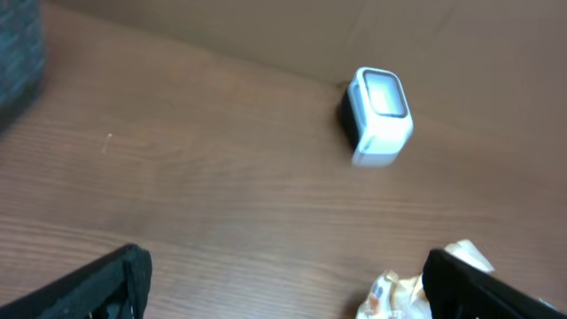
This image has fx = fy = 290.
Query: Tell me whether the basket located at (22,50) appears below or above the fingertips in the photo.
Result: The basket located at (22,50) appears above the fingertips in the photo.
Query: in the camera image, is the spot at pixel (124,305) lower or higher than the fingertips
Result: The spot at pixel (124,305) is lower in the camera image.
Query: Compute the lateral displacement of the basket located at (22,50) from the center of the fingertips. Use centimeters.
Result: It's 25.7 cm to the left.
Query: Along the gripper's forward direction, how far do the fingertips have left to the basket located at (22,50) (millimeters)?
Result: 228 mm from the fingertips.
